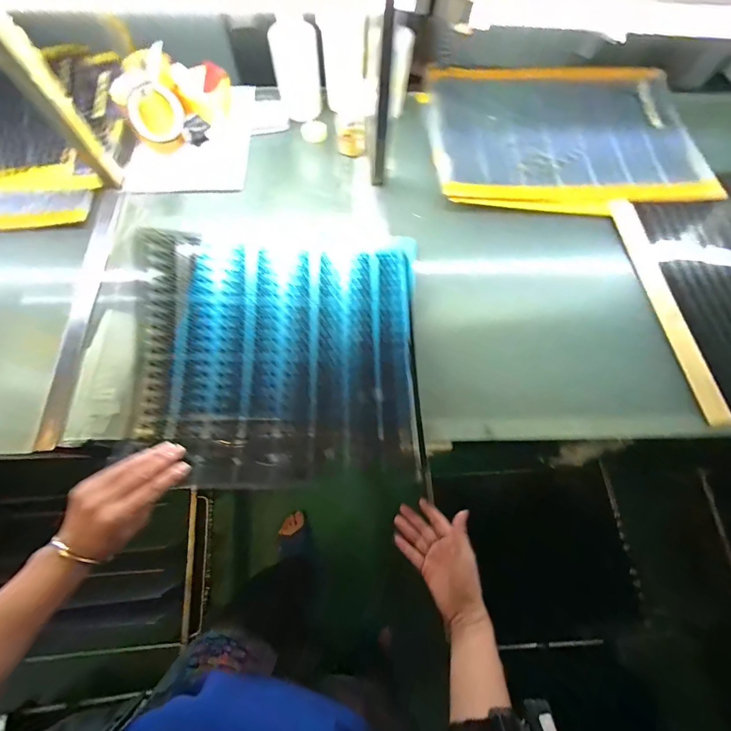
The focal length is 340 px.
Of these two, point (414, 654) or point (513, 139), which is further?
point (414, 654)

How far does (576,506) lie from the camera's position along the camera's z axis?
99.9 centimetres

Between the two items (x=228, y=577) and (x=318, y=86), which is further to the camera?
(x=228, y=577)

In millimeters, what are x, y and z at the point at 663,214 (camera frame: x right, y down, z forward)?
(589, -299, 674)

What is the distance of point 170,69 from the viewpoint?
64.7cm

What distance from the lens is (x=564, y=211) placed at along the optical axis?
0.677 meters

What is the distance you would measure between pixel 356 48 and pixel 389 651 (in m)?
1.571

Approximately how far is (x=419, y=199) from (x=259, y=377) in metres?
0.615

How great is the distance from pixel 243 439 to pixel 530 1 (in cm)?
67.2

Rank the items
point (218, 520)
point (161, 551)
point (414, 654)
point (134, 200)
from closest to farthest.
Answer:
point (134, 200) < point (161, 551) < point (414, 654) < point (218, 520)

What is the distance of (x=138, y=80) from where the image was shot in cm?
59.3

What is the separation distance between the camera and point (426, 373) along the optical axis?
2.144 feet

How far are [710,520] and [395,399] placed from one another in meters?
1.233

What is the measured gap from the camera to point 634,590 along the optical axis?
0.912 meters

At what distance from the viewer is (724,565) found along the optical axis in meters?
1.004

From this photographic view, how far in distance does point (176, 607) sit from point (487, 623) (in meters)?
0.862

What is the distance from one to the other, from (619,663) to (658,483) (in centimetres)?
55.6

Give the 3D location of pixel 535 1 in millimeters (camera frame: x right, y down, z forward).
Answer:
(217, -464, 435)

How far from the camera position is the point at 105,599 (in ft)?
2.630

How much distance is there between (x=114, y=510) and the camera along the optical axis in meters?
0.355

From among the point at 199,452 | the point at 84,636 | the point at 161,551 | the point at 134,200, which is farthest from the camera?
the point at 161,551

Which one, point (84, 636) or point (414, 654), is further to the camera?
point (414, 654)

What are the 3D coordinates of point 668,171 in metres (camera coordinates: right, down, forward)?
(0.605, -0.388, 0.681)
